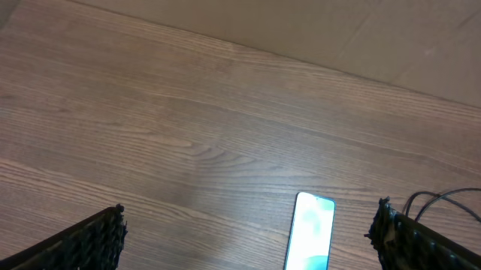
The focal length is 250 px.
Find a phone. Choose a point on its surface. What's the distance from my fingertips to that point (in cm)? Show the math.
Where the fingertips would meet: at (238, 221), depth ≈ 9.5 cm
Phone: at (313, 220), depth ≈ 45.7 cm
Forward = object depth − fingertip depth = 45.7 − 9.5 = 36.2 cm
Right of the fingertips ≈ 13.6 cm
Down from the fingertips ≈ 12.7 cm
Total distance = √(forward² + right² + down²) = √(36.2² + 13.6² + 12.7²) = 40.7 cm
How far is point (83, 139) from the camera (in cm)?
47.2
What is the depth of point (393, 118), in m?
0.54
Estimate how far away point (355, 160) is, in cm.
50.7
